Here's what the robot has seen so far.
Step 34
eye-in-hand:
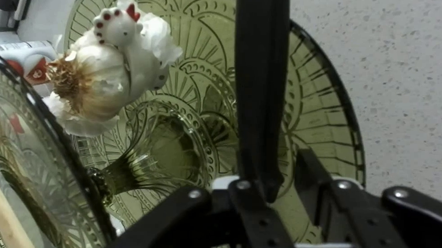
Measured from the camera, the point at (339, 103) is 17.2 cm away.
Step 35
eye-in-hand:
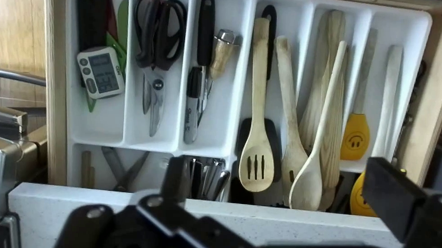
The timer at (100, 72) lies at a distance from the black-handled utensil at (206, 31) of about 18.9 cm.
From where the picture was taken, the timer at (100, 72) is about 54.9 cm away.
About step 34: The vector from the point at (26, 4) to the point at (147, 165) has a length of 50.3 cm.
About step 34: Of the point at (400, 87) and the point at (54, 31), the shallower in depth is the point at (400, 87).
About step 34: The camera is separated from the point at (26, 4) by 60.4 cm.
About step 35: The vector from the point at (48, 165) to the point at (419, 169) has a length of 62.2 cm.
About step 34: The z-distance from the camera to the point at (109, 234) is 13.3 cm.
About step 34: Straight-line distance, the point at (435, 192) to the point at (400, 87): 8.9 cm.
